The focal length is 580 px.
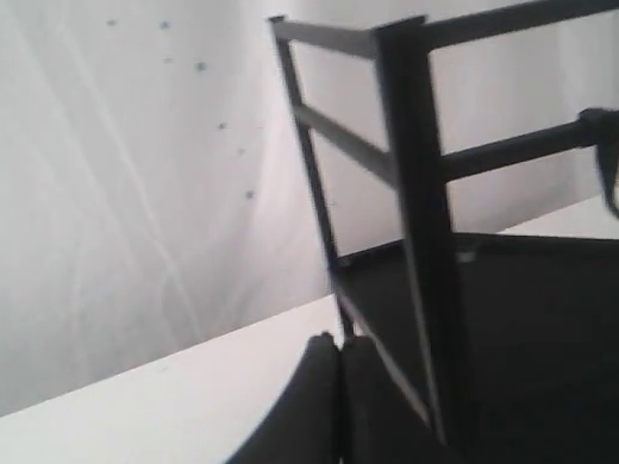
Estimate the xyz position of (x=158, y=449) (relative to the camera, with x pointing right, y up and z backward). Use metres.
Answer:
(-0.151, -0.219, -0.606)

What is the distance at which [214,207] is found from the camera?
813mm

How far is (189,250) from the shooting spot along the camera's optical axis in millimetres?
823

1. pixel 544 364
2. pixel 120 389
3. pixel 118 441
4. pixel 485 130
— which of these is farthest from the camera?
pixel 485 130

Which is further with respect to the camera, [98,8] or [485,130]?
[485,130]

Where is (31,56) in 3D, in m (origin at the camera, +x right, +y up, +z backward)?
(-0.317, 0.201, -0.686)

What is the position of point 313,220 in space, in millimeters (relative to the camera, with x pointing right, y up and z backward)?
(6, 17, -868)

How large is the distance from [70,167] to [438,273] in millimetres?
599

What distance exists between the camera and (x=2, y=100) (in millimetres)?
694

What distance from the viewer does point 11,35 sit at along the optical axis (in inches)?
26.48

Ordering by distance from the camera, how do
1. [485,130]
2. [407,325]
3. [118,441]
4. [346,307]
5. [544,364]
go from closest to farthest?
[544,364] < [407,325] < [346,307] < [118,441] < [485,130]

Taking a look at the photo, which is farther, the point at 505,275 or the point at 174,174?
the point at 174,174

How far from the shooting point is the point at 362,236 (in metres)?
0.881

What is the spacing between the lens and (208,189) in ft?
2.628

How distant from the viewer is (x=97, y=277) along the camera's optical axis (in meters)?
0.798

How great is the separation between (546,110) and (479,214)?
19.3cm

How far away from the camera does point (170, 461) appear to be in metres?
0.585

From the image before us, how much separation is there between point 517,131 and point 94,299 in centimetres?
65.8

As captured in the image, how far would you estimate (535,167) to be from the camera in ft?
3.142

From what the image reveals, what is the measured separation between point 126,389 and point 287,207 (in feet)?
1.040

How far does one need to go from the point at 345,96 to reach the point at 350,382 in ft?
2.375

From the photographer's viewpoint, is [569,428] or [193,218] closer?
[569,428]

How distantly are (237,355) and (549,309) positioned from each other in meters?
0.439
